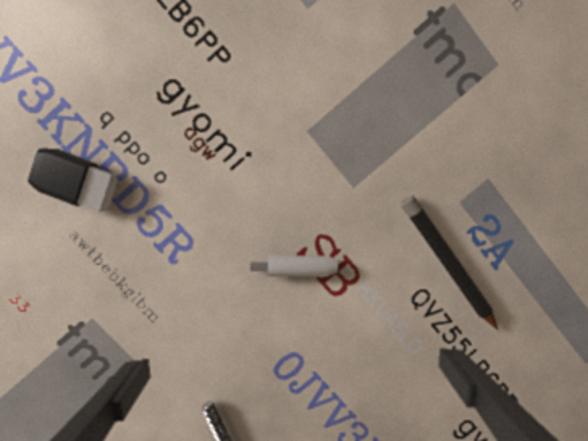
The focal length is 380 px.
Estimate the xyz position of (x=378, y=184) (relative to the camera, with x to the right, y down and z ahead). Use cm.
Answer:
(5.0, -2.1, 22.6)

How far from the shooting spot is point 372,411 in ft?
0.796

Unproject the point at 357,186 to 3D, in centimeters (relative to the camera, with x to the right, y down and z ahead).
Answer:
(3.8, -2.0, 22.6)

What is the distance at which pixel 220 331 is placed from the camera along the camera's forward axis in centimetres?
23.5

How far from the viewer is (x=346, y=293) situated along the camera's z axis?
23.3cm

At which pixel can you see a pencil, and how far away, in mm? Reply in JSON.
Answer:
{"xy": [448, 259], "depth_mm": 222}

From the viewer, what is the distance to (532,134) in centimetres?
22.3

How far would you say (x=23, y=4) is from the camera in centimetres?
21.2

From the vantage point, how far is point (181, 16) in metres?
0.214

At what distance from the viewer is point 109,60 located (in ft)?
0.709

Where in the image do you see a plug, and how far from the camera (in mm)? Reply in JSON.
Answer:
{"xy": [296, 265], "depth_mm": 219}

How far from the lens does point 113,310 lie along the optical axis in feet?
0.764
